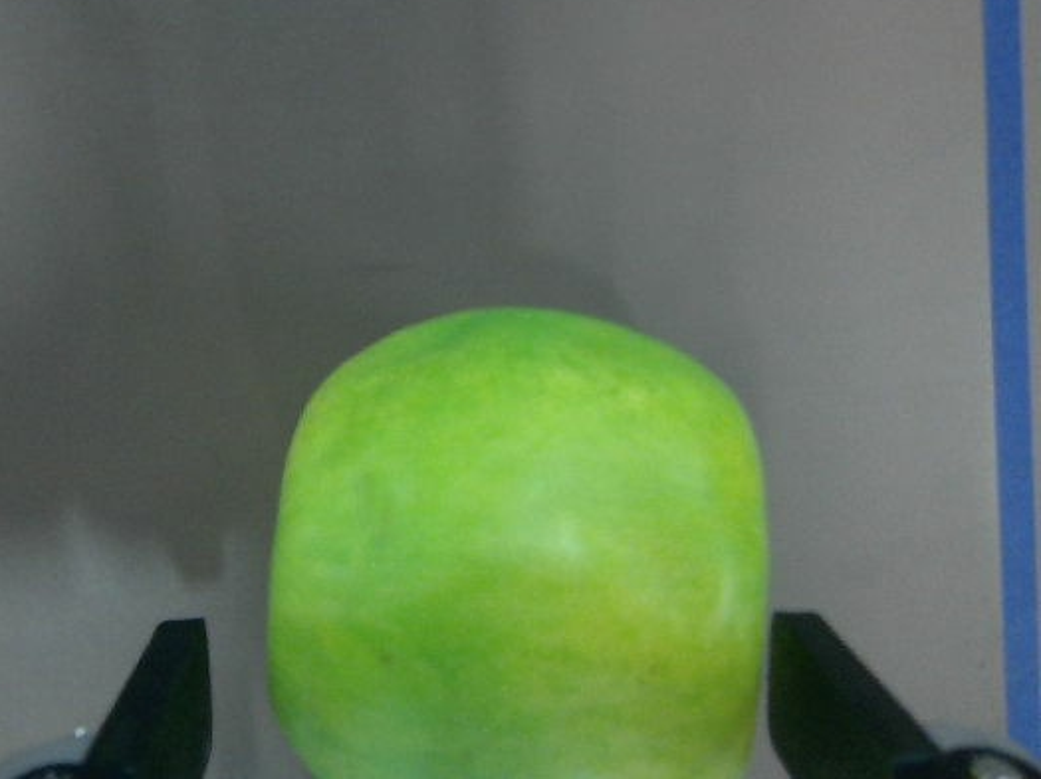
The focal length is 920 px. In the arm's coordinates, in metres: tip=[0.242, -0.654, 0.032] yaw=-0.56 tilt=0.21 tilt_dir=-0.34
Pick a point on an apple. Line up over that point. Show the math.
Apple: pixel (518, 561)
Spot straight below the gripper: (483, 636)
Error right in the picture: about -0.002 m
Error up in the picture: about 0.021 m
Picture right, in the arm's axes = (cos(yaw), sin(yaw)) = (cos(-0.56), sin(-0.56)) = (0.847, -0.531)
Picture up, in the arm's axes = (-sin(yaw), cos(yaw)) = (0.531, 0.847)
Move = error right * picture right + error up * picture up = -0.002 * (0.847, -0.531) + 0.021 * (0.531, 0.847) = (0.009, 0.019) m
Target = tip + move = (0.242, -0.654) + (0.009, 0.019) = (0.251, -0.635) m
Distance to move = sqrt(0.009^2 + 0.019^2) = 0.021 m
Already lined up (within 0.02 m)? 0.021 >= 0.02, so no
